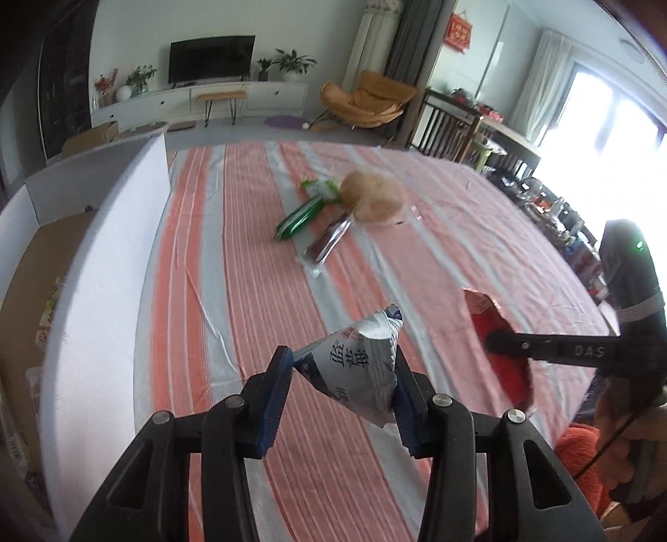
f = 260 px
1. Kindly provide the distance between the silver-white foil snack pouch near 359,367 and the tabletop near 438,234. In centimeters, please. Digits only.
35.6
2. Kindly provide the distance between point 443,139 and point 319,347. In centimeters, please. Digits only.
241.4
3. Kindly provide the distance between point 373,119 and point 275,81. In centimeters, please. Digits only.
121.2
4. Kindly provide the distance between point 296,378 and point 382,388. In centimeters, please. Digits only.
12.6
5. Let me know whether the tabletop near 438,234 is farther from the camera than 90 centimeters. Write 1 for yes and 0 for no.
0
